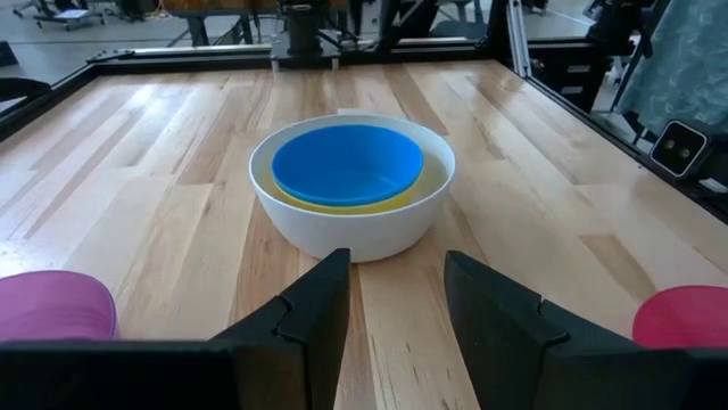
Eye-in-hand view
how far in front of the tool tip is the yellow bowl located at (382, 206), along the approach
Measure in cm. Answer: Something like 14.3 centimetres.
how far in front of the tool tip is the blue bowl located at (346, 163), along the approach
Measure in cm. Answer: Something like 25.7 centimetres.
how far left or right do the fingers have to go to be in line with the blue bowl located at (346, 163)
Measure in cm. Answer: It's 3.1 centimetres to the left.
